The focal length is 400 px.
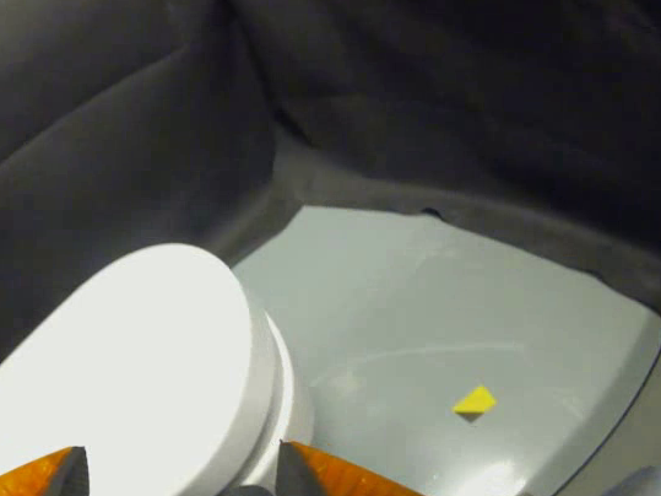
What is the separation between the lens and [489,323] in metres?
0.533

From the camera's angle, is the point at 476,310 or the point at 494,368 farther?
the point at 476,310

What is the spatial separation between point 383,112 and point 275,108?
275mm

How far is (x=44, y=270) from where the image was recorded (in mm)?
640

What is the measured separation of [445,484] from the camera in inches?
15.05

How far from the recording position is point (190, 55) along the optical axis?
2.329 feet

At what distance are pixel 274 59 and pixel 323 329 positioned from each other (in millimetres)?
653

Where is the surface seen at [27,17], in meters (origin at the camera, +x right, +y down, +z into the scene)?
(-0.462, -0.512, 0.456)

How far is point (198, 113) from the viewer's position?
30.24 inches

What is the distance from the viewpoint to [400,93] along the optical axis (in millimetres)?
723

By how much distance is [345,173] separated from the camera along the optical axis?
0.904m

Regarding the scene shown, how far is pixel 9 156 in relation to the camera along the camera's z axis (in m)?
0.524

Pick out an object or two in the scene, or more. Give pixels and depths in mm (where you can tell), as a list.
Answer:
- floor [465,328]: 540 mm
- yellow square marker [473,403]: 454 mm
- toilet lid [134,389]

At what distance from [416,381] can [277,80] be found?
74.4 centimetres

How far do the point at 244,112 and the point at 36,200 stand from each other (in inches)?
19.59

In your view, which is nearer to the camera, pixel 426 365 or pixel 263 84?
pixel 426 365

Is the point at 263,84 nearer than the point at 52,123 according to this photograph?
No

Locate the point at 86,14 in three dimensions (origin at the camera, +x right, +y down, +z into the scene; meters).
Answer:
(-0.381, -0.528, 0.531)
